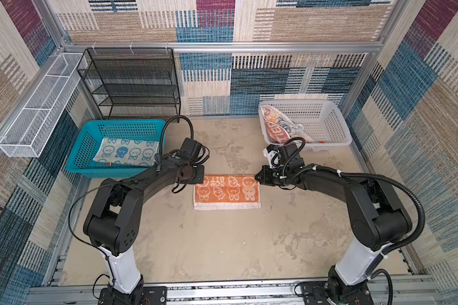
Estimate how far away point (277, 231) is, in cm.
87.7
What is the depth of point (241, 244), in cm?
85.1
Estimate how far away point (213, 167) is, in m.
1.053
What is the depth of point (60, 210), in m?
0.930
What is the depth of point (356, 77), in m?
1.098
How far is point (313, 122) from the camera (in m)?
1.193
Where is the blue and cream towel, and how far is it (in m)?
(117, 150), 1.088 m
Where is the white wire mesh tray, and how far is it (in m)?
(51, 94), 0.830 m
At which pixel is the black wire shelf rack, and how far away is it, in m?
(124, 83), 1.115 m
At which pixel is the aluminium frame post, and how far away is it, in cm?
(348, 107), 120.3 cm
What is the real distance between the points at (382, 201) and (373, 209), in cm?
6.6
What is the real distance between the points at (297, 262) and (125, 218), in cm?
60.6
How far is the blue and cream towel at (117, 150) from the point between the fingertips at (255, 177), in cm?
59.8
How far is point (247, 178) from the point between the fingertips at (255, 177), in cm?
3.2
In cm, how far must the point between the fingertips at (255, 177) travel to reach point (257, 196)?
7.2
